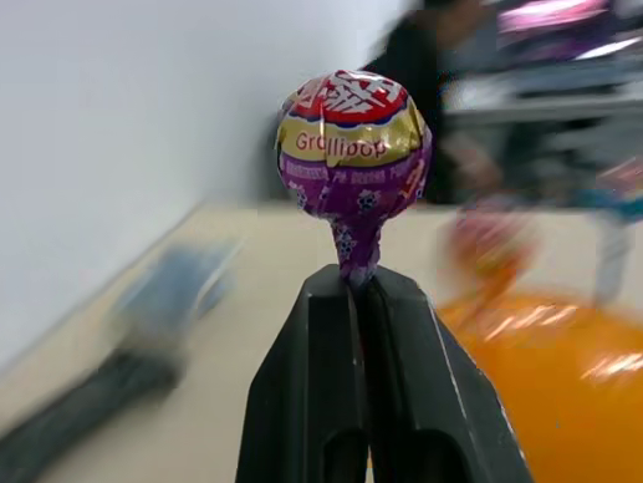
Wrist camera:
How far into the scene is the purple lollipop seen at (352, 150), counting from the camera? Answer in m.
0.084
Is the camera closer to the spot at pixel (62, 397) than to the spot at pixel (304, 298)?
no
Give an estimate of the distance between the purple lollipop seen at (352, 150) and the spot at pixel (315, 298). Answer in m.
0.026
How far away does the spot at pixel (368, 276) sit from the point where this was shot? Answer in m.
0.091
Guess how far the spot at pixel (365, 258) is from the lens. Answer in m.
0.090
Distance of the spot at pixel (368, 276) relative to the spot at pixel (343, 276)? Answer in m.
0.005
